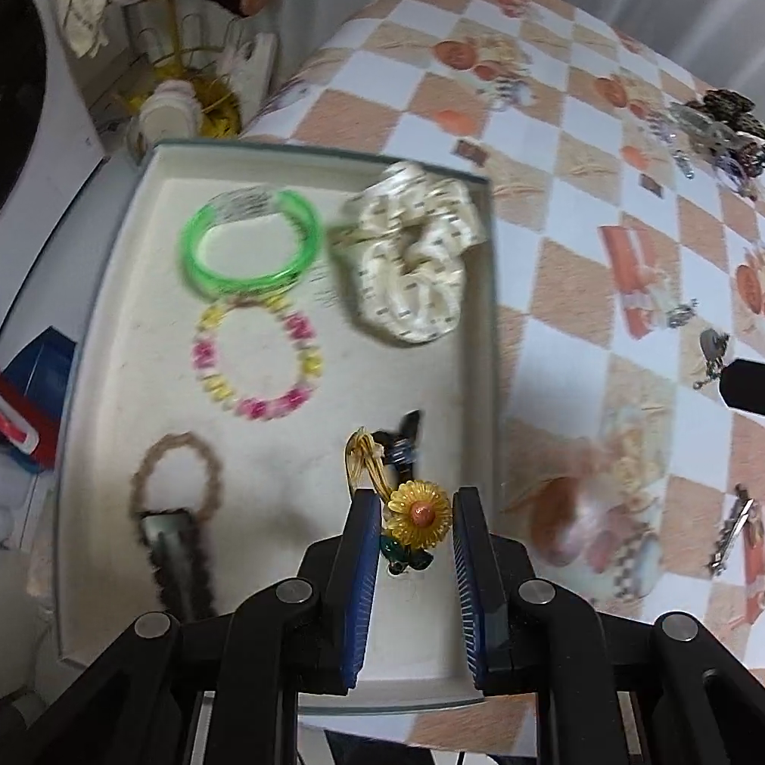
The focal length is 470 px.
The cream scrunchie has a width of 0.07m.
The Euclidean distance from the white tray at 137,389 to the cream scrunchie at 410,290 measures 0.16m.
